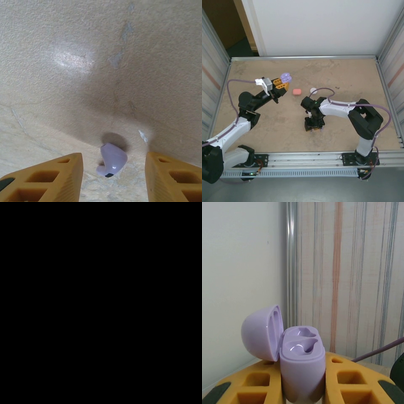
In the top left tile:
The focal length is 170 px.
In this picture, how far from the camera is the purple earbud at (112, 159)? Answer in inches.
3.5

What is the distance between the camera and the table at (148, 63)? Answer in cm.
6.8

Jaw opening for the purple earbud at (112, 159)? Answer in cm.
1.3

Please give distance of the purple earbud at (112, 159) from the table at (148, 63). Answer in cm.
5.4

